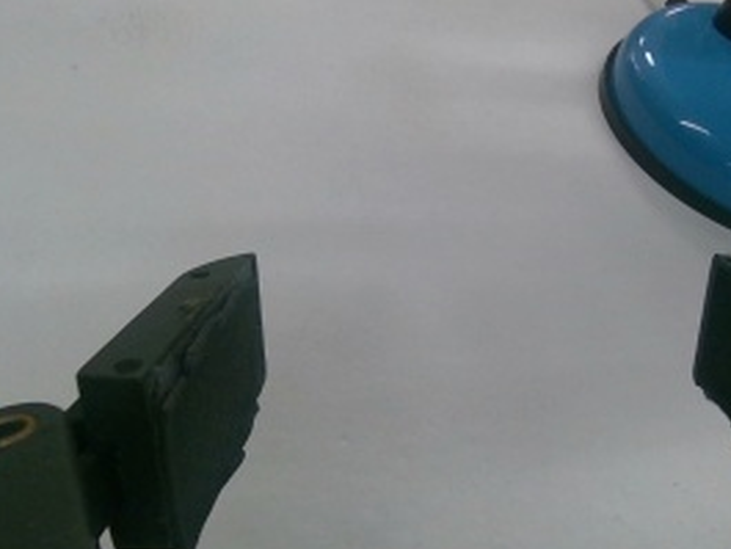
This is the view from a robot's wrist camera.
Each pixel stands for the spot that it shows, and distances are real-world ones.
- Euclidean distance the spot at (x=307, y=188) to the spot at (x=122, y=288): 2.6 inches.
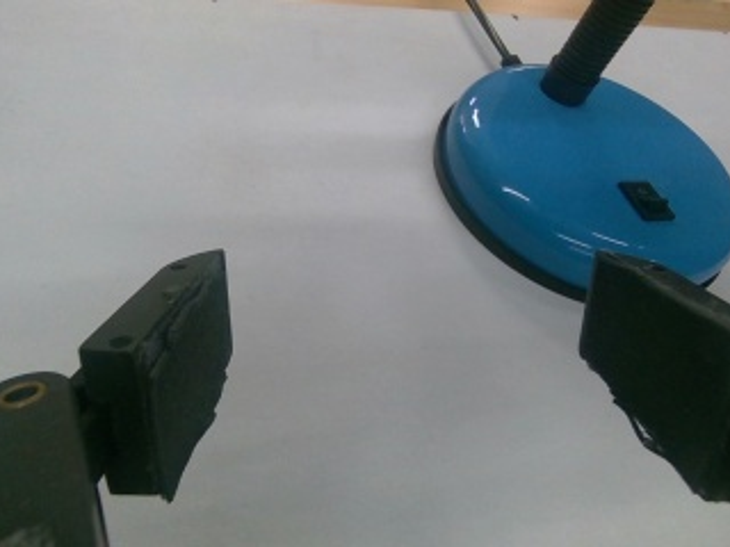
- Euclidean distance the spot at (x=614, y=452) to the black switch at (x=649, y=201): 4.0 inches.
